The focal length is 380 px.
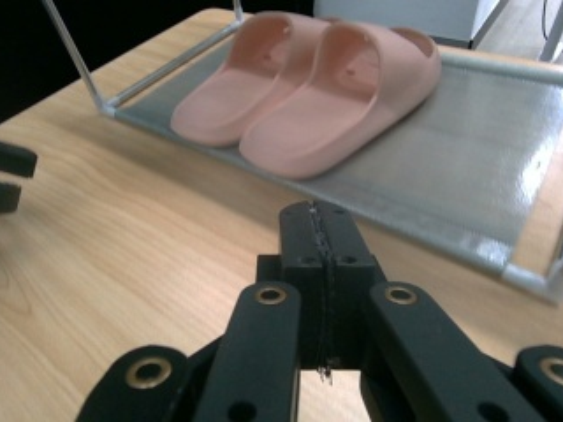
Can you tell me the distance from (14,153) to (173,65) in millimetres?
263

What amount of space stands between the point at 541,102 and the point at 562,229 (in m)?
0.15

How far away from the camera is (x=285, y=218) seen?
0.356ft

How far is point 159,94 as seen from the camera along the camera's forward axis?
0.46 metres

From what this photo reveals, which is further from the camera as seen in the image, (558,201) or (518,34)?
(518,34)

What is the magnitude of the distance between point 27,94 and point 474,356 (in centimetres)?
141.8

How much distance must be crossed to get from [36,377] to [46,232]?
0.13m

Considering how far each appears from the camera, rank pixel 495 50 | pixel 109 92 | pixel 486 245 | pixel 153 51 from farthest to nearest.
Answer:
1. pixel 495 50
2. pixel 153 51
3. pixel 109 92
4. pixel 486 245

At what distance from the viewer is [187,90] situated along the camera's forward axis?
462mm

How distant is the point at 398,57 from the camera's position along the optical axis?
339mm

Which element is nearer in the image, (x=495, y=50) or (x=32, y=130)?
(x=32, y=130)

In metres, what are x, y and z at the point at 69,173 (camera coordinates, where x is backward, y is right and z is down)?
(-0.390, -0.218, -0.039)

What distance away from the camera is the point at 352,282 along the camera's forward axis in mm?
79

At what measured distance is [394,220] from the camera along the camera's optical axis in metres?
0.29

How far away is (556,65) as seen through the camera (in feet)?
1.30

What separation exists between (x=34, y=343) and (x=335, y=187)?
25.3 cm

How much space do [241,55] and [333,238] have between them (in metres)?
0.38

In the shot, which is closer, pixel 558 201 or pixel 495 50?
pixel 558 201

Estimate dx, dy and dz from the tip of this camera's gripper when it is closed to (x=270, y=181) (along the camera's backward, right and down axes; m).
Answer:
(-0.230, -0.018, -0.032)

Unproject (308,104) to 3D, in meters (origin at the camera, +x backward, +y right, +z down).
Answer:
(-0.357, 0.026, -0.099)

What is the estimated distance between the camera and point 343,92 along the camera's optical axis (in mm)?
375

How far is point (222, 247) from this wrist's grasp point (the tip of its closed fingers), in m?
0.20

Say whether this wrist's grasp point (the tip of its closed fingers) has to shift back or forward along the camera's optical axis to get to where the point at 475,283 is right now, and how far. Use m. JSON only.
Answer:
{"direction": "forward", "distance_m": 0.140}

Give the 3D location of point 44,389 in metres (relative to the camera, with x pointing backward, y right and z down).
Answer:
(-0.241, -0.151, 0.114)

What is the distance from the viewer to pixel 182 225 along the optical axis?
321mm

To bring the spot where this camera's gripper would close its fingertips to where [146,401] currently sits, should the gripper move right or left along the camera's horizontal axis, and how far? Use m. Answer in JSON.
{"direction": "left", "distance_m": 0.026}

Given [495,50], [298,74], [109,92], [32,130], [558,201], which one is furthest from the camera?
[495,50]
